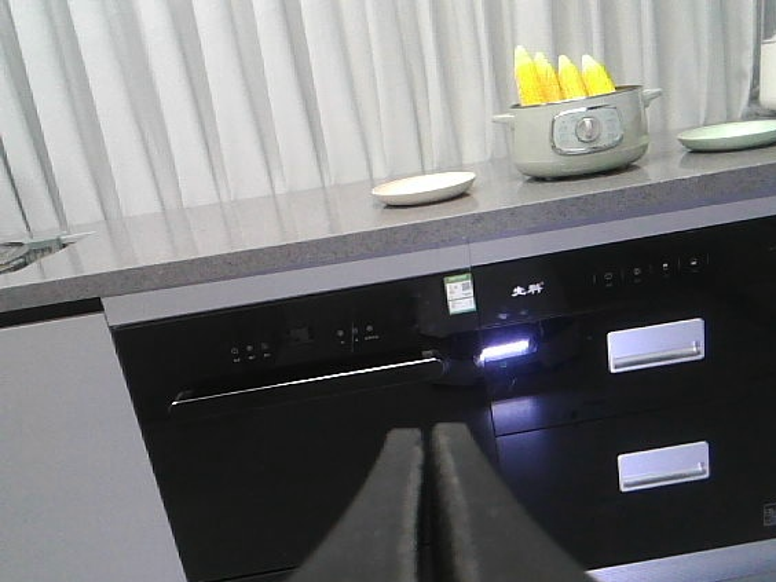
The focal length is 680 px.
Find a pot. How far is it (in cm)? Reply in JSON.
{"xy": [592, 134], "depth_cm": 114.7}
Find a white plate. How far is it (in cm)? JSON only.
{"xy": [395, 189], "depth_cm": 131.8}
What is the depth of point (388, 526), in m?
0.085
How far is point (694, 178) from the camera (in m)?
1.071
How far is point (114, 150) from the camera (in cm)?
164.0
